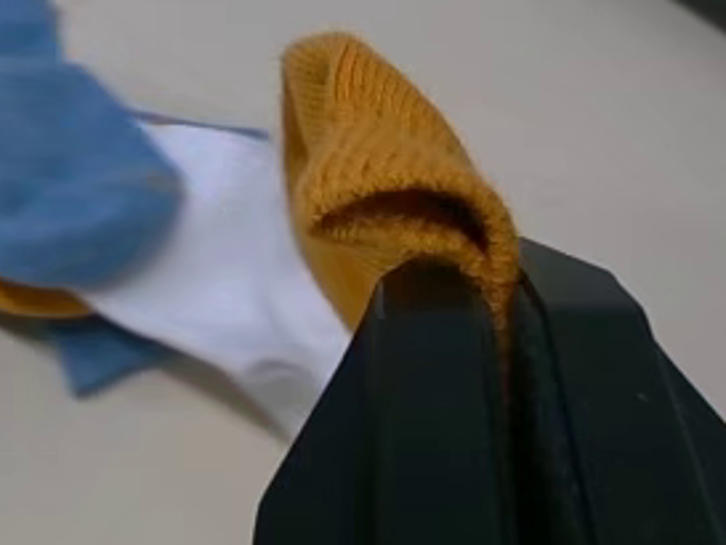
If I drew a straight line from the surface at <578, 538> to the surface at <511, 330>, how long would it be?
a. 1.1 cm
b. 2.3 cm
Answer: b
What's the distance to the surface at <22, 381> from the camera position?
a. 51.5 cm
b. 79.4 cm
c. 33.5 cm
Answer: c
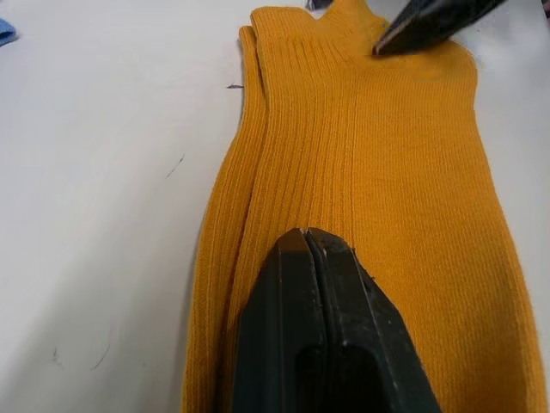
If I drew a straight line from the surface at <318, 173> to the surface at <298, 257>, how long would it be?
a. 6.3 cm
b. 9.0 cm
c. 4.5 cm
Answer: c
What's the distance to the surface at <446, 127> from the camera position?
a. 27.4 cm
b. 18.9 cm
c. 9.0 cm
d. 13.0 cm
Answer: d
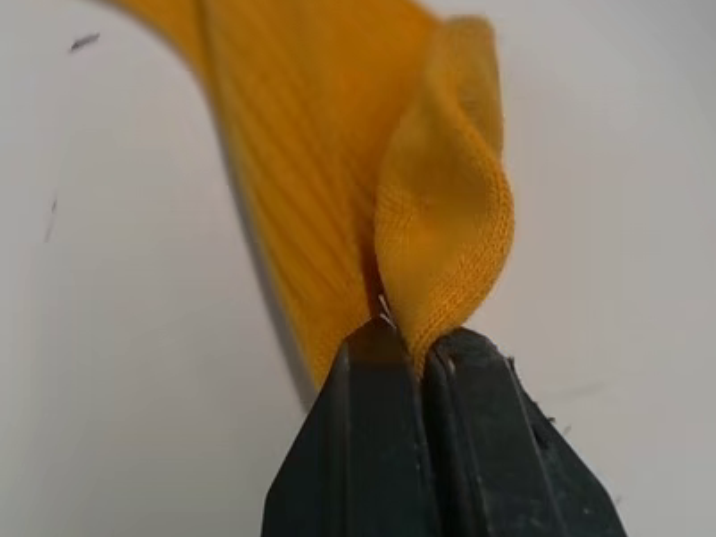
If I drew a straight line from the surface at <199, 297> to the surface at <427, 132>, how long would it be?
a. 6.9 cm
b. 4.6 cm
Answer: b
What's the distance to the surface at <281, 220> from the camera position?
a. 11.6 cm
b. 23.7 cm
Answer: a
